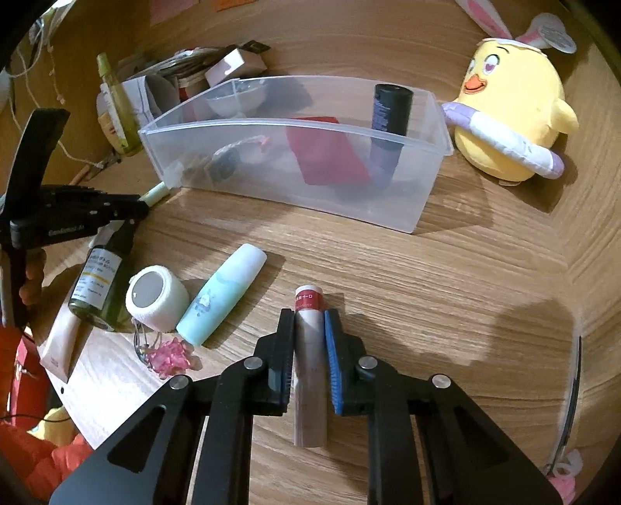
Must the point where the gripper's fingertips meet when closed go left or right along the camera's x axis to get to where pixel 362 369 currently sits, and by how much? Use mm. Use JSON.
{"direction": "right", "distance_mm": 18}

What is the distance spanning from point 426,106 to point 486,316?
8.51 inches

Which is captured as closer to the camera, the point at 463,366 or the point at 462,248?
the point at 463,366

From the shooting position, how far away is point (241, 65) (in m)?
0.256

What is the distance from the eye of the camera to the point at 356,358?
3.29 inches

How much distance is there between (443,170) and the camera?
21.6 cm

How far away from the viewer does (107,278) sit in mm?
116

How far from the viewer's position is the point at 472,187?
199 millimetres

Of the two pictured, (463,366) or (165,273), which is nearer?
(463,366)

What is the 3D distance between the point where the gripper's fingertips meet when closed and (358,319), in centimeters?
2.9

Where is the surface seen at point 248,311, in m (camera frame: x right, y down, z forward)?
(-0.035, 0.032, 0.138)

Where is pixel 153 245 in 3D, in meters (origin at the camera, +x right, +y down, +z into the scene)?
(-0.133, -0.010, 0.179)

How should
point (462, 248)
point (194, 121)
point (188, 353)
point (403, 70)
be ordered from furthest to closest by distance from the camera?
1. point (403, 70)
2. point (194, 121)
3. point (462, 248)
4. point (188, 353)

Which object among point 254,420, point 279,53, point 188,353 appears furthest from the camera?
point 279,53

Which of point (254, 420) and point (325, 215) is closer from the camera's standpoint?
point (254, 420)

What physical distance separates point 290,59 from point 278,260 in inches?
13.65

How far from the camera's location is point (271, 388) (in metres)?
0.071

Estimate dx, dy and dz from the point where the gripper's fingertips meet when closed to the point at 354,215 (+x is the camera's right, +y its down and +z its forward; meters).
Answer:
(0.035, -0.068, 0.045)

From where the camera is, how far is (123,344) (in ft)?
0.408

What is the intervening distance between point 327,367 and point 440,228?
0.445 feet

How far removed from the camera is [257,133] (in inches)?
5.54

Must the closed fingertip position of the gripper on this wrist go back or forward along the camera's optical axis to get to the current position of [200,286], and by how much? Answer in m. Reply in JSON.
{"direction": "forward", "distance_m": 0.022}

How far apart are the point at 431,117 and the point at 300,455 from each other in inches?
10.13

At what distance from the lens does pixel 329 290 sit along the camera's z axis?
0.143 metres

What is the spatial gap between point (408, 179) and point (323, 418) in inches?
5.42

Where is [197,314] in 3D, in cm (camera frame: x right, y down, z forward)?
(-6.1, 3.2, 12.3)

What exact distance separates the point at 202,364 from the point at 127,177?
318mm
